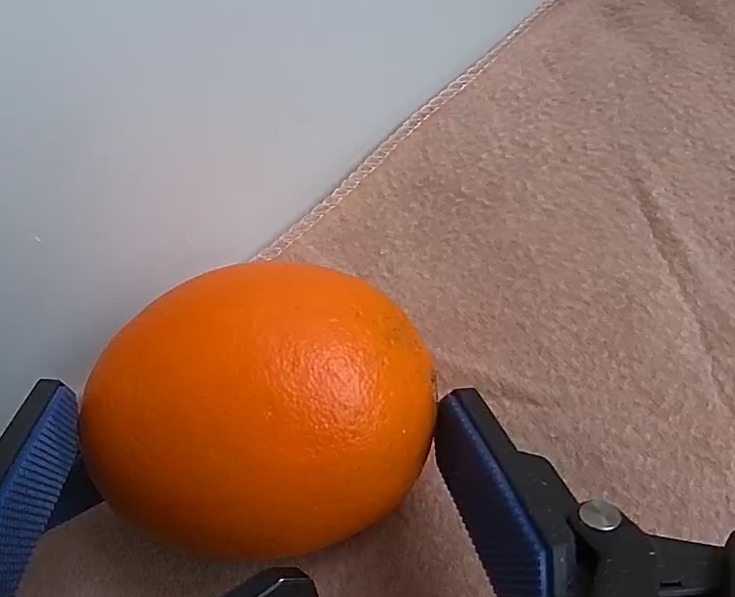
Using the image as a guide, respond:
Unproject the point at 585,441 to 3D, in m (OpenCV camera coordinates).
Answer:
(0.045, 0.029, 0.113)

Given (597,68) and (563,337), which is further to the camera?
(597,68)

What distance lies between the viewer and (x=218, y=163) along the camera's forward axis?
0.438ft

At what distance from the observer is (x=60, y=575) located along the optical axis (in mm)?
129

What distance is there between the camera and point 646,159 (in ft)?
0.454

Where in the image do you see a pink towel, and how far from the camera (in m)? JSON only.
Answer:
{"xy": [730, 209], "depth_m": 0.124}

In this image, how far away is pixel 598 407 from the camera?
0.378 feet

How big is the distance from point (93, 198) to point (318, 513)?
0.266ft

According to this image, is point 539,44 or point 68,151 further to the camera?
point 539,44

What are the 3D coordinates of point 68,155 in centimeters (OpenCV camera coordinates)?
(-6.1, -2.9, 10.8)

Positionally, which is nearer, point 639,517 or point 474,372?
point 639,517

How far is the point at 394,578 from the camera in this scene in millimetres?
112

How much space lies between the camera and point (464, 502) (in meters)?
0.103

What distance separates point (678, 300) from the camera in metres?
0.119

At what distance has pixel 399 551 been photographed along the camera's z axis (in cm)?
11.5

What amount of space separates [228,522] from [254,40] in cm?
9.8

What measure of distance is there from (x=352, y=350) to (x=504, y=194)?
67 millimetres

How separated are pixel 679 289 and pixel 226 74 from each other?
0.112m
